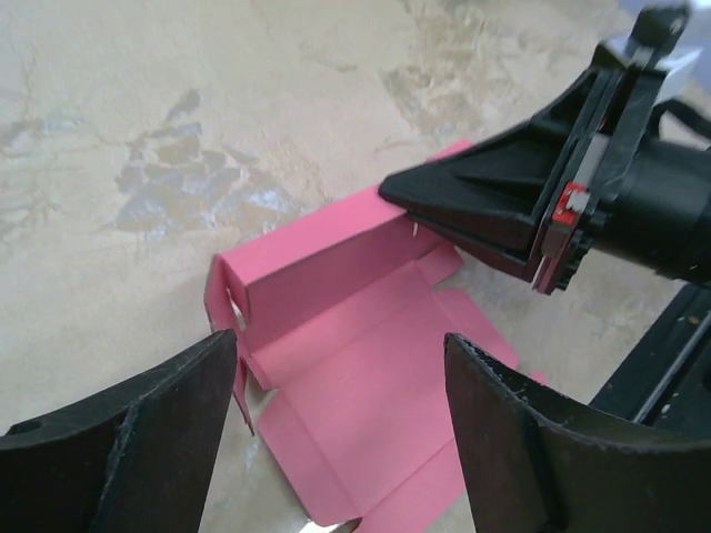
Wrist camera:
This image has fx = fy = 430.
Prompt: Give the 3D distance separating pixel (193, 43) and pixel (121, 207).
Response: 0.144 m.

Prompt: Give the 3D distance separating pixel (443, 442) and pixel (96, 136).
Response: 0.283 m.

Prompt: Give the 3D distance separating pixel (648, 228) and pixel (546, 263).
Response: 0.043 m.

